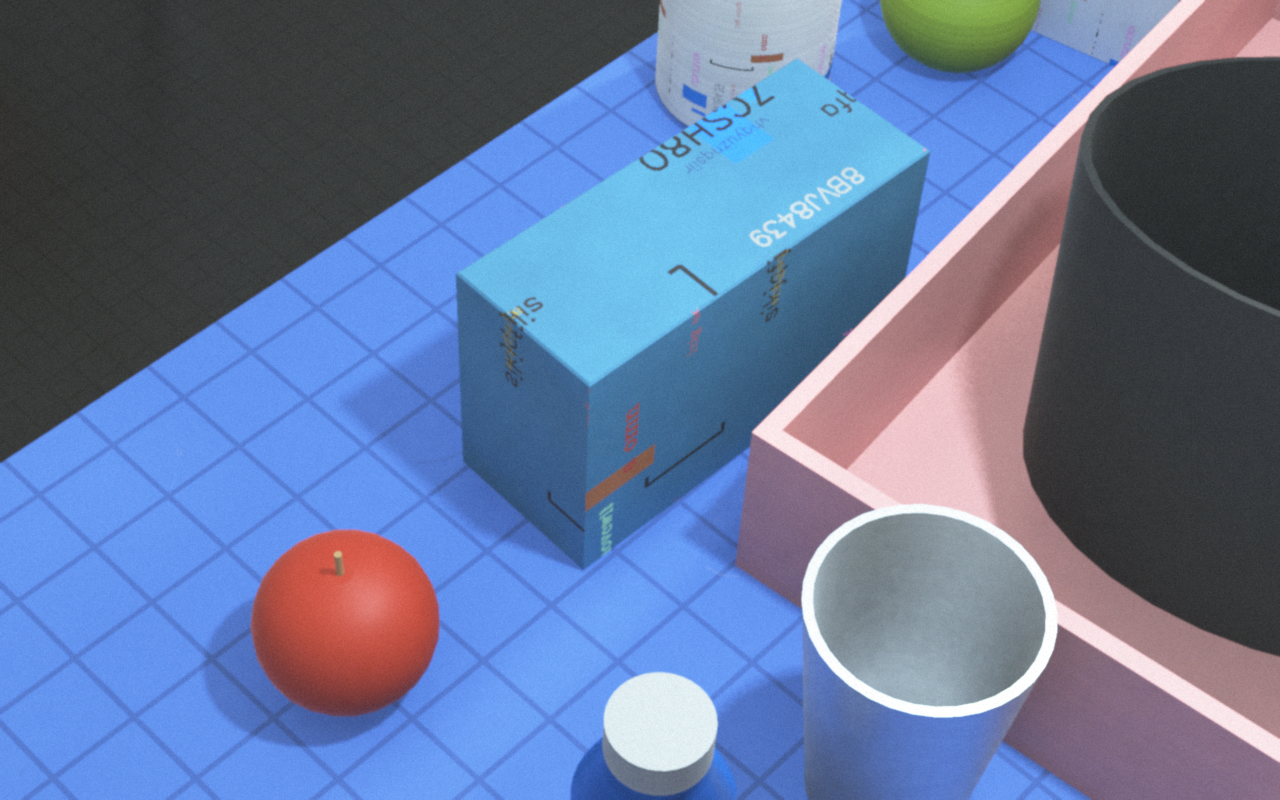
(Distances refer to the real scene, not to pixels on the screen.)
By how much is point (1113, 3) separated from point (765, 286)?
282 mm

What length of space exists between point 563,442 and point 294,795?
0.472ft

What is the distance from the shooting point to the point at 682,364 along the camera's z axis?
0.709 meters

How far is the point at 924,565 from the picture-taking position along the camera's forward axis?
0.658m

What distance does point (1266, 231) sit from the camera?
788 millimetres

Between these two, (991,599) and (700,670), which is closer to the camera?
(991,599)

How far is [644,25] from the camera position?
229.1cm

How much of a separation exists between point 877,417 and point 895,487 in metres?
0.026

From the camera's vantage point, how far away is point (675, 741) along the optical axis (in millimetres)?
558

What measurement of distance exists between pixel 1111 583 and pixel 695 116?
0.267 metres

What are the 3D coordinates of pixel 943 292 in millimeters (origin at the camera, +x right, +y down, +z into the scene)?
(109, -39, 764)

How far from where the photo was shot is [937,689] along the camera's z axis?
0.693 metres

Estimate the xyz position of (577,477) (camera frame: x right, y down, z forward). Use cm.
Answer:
(-2.1, 2.6, 71.3)

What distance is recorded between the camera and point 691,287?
0.700m

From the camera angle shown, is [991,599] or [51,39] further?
[51,39]

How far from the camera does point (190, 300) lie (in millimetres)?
2012

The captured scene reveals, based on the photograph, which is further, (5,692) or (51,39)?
(51,39)

